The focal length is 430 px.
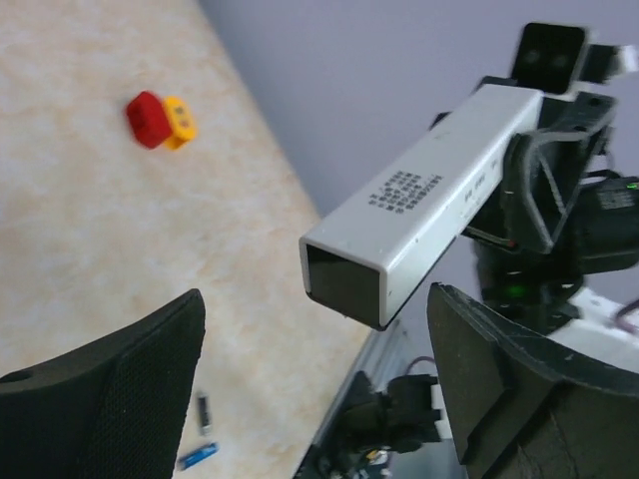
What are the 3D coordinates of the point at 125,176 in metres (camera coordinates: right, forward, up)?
(-0.222, 0.493, 0.073)

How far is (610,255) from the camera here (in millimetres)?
298

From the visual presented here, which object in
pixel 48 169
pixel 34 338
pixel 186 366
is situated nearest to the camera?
pixel 186 366

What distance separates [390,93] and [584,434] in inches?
29.40

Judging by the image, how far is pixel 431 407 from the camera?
0.54m

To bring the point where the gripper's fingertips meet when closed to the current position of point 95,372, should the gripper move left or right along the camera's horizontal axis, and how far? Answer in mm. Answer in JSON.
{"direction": "left", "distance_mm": 40}

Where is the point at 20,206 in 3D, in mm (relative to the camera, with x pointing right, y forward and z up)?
(-269, 386, 30)

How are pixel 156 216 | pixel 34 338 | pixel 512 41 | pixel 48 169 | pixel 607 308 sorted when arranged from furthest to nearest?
1. pixel 512 41
2. pixel 156 216
3. pixel 48 169
4. pixel 607 308
5. pixel 34 338

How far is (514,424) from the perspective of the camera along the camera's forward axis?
0.282 feet

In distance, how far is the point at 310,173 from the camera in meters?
0.83

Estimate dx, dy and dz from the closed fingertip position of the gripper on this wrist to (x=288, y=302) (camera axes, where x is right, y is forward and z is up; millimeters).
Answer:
(-47, 493, -75)

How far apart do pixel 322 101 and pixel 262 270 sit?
36.2cm

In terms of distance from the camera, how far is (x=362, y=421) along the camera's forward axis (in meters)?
0.59

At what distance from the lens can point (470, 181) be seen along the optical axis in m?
0.15

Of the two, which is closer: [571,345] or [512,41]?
[571,345]

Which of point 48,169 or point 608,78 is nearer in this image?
point 608,78

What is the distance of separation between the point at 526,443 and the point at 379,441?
55.4 centimetres

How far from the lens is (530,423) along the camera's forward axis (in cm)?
8.0

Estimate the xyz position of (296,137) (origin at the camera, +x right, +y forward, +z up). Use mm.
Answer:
(-45, 836, 198)

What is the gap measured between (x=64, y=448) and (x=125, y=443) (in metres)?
0.02

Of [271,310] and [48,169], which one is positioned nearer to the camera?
[48,169]

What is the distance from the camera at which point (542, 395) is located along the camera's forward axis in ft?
0.25

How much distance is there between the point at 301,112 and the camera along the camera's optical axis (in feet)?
2.70

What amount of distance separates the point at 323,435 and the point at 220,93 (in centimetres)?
54.9

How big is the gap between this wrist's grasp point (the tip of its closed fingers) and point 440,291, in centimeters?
4.0

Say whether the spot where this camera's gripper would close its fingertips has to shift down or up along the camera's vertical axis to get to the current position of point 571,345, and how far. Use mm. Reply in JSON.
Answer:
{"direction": "down", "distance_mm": 75}

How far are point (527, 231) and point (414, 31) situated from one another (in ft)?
1.95
